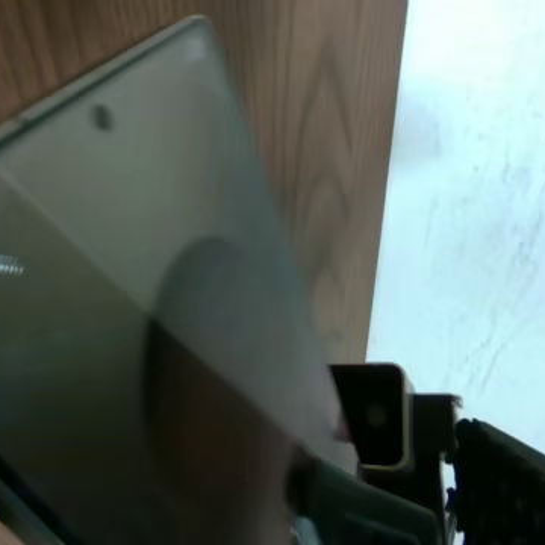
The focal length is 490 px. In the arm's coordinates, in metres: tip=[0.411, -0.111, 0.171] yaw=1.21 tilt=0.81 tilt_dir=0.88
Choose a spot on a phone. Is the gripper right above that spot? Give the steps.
Phone: pixel (61, 297)
Spot straight below the gripper: (223, 447)
Gap right in the image ≈ -0.019 m
Gap up in the image ≈ 0.044 m
Image right, in the arm's axes = (cos(yaw), sin(yaw)) = (cos(1.21), sin(1.21)) = (0.353, 0.936)
Image up, in the arm's axes = (-sin(yaw), cos(yaw)) = (-0.936, 0.353)
Move = gap right × image right + gap up × image up = -0.019 × (0.353, 0.936) + 0.044 × (-0.936, 0.353) = (-0.048, -0.002) m
Goal = tip + move = (0.411, -0.111) + (-0.048, -0.002) = (0.363, -0.113) m
Distance to move = √((-0.048)² + (-0.002)²) = 0.048 m
Lined up (within 0.02 m)? 0.048 ≥ 0.02, so no
